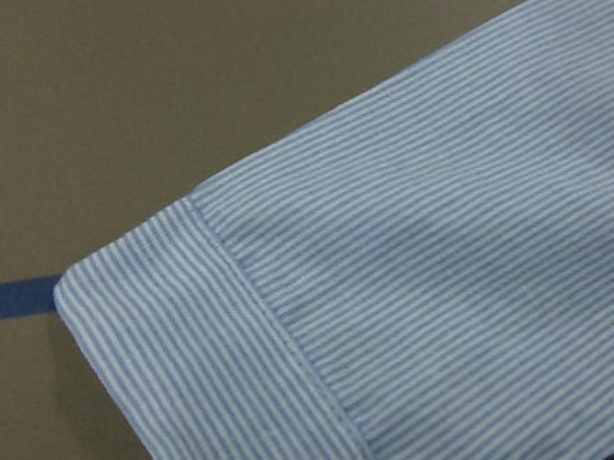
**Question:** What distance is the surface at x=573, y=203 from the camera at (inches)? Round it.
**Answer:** Maybe 7 inches.

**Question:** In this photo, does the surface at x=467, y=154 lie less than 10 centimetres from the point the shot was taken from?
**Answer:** no

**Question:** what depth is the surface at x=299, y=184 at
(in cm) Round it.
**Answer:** I'd say 19 centimetres.

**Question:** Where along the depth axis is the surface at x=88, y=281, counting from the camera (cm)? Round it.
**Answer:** Roughly 17 centimetres from the viewpoint.

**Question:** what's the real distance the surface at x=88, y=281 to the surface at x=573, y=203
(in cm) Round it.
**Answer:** Looks like 14 centimetres.

